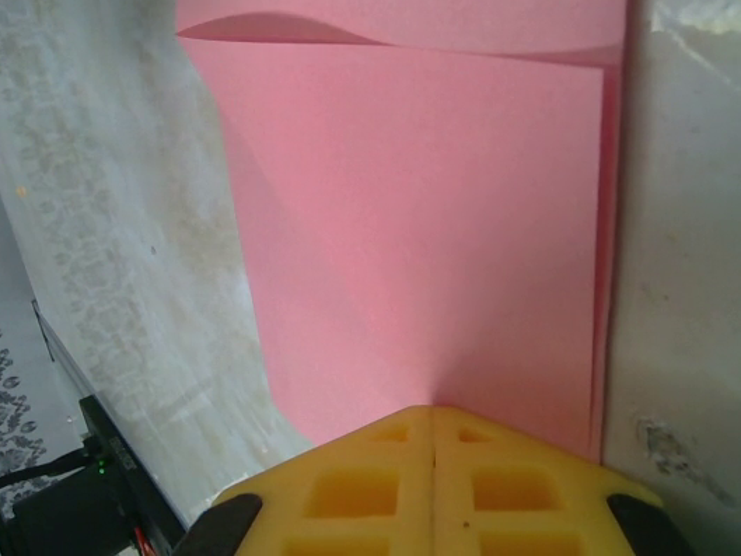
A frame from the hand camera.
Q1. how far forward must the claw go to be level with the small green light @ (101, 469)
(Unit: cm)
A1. 18.2cm

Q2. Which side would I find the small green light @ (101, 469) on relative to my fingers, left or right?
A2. left

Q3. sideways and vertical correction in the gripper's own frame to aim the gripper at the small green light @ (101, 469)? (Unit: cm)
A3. left by 21.7cm, then down by 22.4cm

